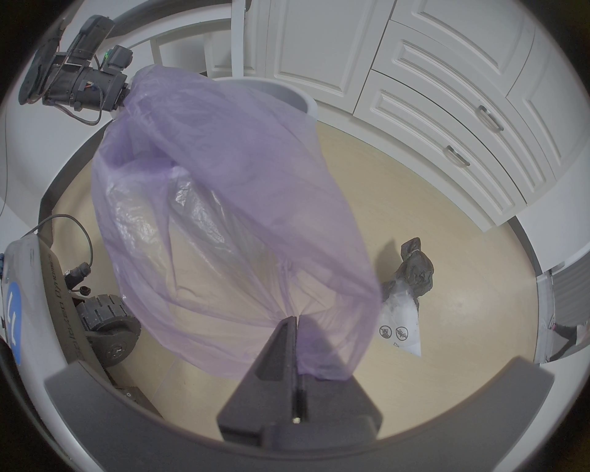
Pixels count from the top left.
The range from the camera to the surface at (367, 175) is 459 mm.
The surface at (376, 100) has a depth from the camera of 394 mm.
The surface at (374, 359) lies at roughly 243 mm from the camera.
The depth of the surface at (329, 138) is 524 mm.
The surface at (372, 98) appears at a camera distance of 395 mm.
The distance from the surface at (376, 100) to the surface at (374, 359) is 716 mm.
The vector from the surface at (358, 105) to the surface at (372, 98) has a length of 59 mm.
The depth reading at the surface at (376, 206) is 405 mm.
